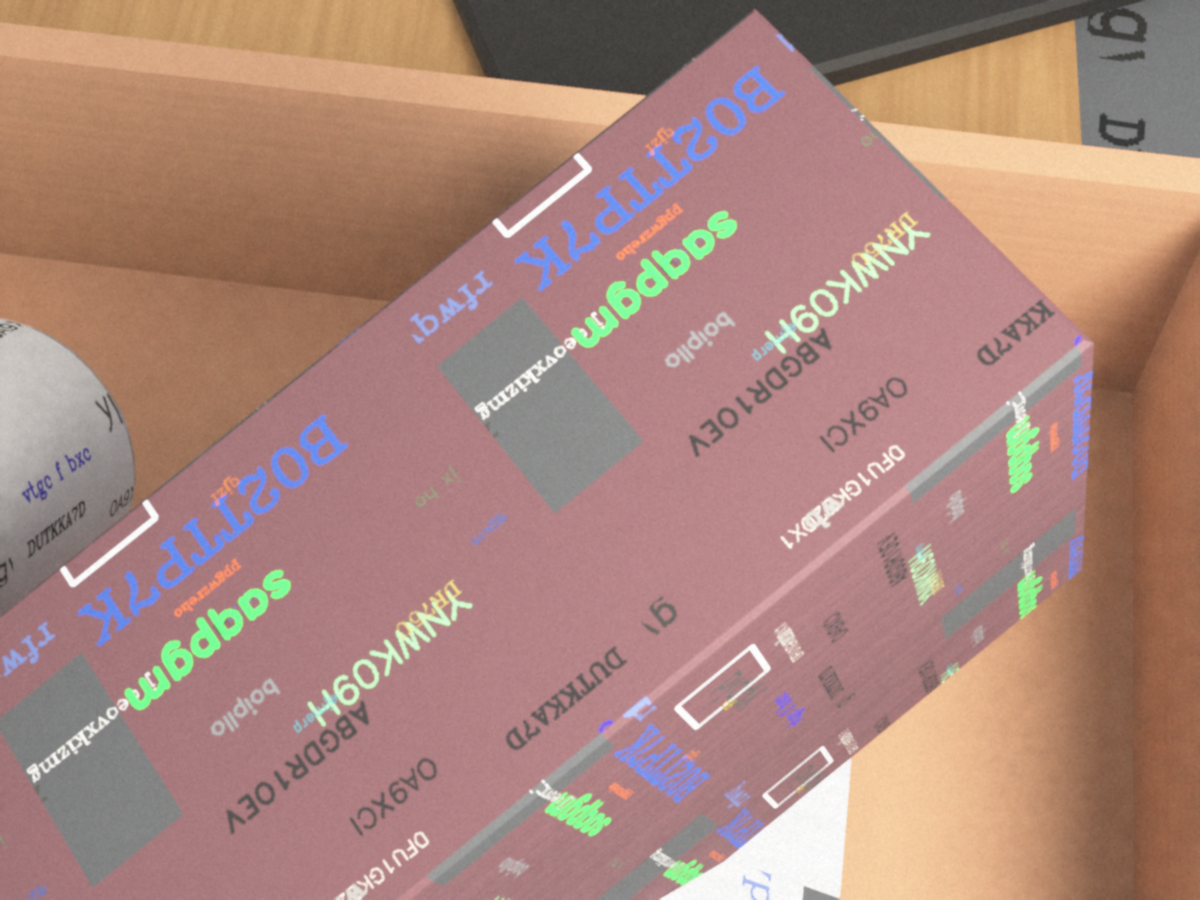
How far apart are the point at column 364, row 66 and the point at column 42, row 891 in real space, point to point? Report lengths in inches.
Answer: 8.3 inches.
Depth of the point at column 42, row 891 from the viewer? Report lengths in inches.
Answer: 8.2 inches.
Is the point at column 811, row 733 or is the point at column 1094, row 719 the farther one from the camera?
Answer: The point at column 1094, row 719.
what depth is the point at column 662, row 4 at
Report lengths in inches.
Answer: 18.6 inches.
